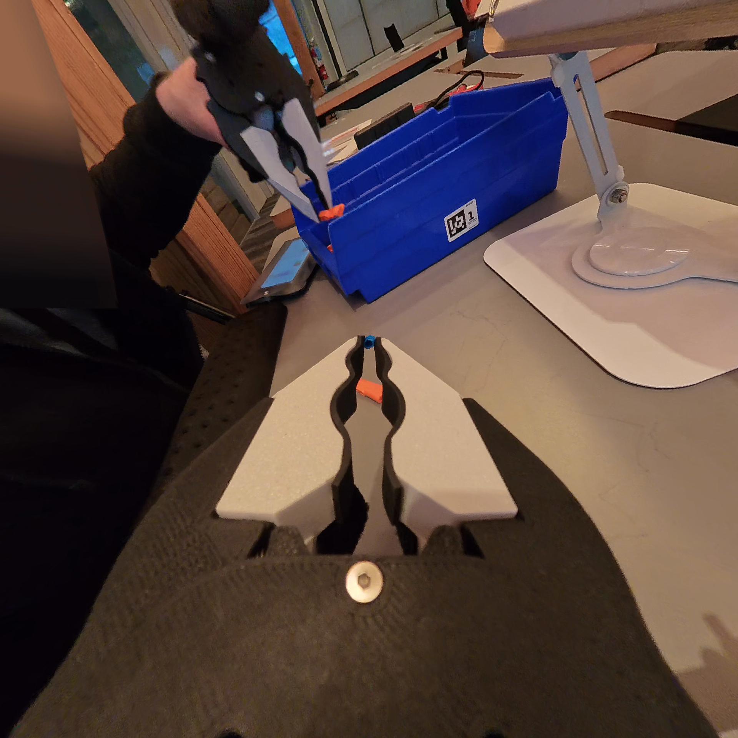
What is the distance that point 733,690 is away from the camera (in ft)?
0.36

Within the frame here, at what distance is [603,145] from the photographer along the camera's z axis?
25.6 centimetres

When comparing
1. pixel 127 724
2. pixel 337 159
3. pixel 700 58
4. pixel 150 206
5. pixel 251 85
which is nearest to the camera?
pixel 127 724

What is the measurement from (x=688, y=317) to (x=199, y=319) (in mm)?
806

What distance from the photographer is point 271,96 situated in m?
0.28

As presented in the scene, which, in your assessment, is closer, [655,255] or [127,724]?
[127,724]

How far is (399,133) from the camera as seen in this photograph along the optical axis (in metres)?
0.44

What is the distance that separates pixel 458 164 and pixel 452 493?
1.071ft

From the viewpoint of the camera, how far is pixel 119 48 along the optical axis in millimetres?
2993

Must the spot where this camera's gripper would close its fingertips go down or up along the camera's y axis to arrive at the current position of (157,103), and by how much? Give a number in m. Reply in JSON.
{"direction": "up", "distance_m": 0.257}

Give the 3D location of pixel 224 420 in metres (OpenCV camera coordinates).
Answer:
(-0.135, 0.048, 0.290)

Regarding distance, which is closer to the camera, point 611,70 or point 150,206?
point 150,206

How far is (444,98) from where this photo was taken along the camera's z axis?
62.8 centimetres

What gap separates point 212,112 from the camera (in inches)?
10.84

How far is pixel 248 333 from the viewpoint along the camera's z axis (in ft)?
1.27

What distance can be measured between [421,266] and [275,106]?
8.21 inches

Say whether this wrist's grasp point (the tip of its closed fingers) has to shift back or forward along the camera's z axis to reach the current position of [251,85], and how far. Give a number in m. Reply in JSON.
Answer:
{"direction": "forward", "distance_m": 0.124}

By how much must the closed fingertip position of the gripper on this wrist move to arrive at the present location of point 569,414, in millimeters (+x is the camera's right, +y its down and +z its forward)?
(124, 43, 40)

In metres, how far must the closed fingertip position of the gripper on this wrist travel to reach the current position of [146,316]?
0.32

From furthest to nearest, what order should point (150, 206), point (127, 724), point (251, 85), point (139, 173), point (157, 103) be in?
1. point (150, 206)
2. point (139, 173)
3. point (157, 103)
4. point (251, 85)
5. point (127, 724)

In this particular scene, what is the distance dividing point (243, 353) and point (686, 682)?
38.3 cm

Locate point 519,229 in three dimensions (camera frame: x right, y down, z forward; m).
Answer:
(0.168, -0.156, 0.346)

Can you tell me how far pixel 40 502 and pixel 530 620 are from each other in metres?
0.29

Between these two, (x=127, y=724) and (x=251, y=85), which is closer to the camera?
(x=127, y=724)

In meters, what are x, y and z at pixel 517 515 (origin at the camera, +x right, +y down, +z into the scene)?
(0.031, 0.030, 0.064)

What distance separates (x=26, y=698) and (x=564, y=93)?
0.54 metres

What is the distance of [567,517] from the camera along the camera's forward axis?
0.208 feet
